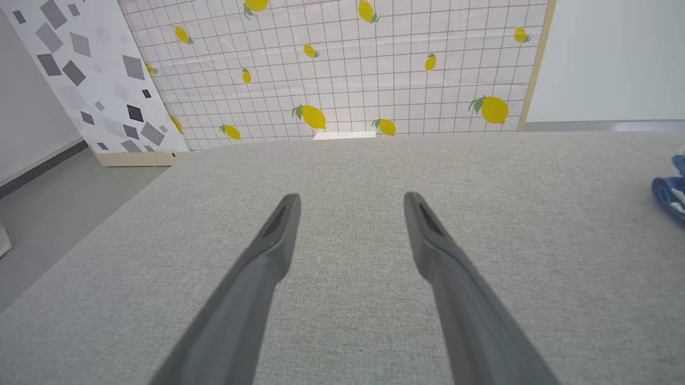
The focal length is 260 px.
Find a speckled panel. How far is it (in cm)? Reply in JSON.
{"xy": [91, 74], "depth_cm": 96.6}
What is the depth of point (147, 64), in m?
0.906
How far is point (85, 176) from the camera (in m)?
1.244
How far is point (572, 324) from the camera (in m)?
0.149
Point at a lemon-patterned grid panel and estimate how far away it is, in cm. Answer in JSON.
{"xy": [342, 64], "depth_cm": 80.1}
